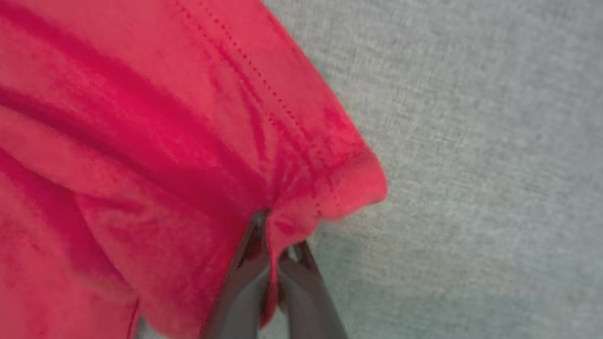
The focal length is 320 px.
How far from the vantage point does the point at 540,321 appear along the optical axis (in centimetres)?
11.1

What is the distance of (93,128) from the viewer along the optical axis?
0.087m

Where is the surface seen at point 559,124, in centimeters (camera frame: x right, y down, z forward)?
(7.5, -1.3, 10.2)

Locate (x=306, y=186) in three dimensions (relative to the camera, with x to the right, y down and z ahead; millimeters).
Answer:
(1, 5, 91)

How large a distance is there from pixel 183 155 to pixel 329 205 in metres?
0.044

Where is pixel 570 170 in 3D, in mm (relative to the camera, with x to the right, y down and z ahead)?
(81, 0, 104)

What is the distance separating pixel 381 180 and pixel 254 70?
4.8cm

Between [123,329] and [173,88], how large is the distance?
0.268ft

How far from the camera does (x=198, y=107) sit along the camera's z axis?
0.292 feet

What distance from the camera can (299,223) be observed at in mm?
88

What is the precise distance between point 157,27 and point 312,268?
0.077 meters

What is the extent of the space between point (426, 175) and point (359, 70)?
0.120 feet

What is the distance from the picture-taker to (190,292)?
0.306 ft

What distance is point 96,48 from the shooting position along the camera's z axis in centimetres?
8.5

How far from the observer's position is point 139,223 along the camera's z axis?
9.1 centimetres

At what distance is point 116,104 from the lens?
8.7cm

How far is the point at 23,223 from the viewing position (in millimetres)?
89
